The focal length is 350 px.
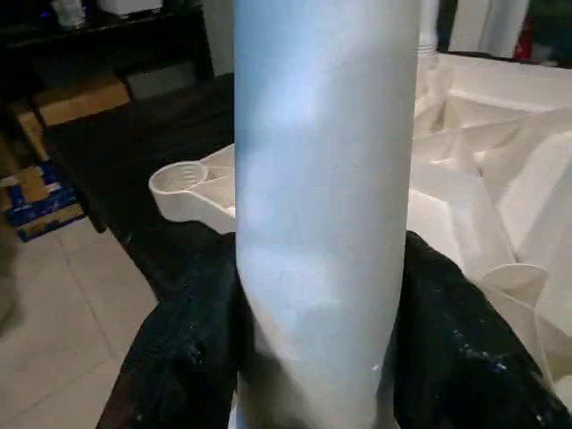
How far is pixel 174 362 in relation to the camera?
0.059m

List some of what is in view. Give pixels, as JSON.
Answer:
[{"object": "open corner socket", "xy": [183, 183]}]

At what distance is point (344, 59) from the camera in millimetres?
67

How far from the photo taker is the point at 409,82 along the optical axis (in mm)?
76

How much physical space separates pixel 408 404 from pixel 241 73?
8.3cm

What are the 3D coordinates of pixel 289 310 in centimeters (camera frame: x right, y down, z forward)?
(0.1, 2.0, 7.7)

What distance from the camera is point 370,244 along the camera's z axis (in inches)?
2.95

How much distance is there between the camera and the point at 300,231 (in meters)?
0.074

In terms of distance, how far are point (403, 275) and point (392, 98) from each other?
0.041m

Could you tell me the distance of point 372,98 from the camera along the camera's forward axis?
70mm

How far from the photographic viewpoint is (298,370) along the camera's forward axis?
7.9 cm

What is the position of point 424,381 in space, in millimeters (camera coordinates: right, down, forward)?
(28, 33, 71)

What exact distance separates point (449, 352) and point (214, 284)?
0.157 feet

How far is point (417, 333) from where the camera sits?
0.075 metres
